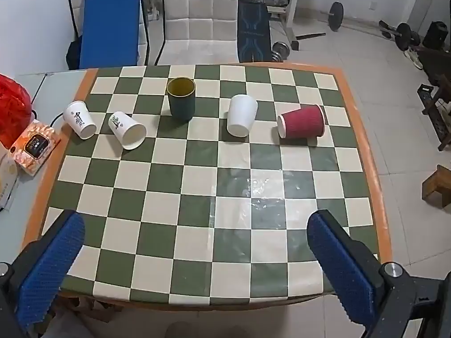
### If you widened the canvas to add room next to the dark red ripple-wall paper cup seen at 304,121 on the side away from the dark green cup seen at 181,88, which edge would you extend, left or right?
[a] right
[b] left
a

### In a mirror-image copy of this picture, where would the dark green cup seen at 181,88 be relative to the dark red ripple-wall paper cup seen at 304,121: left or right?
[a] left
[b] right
b

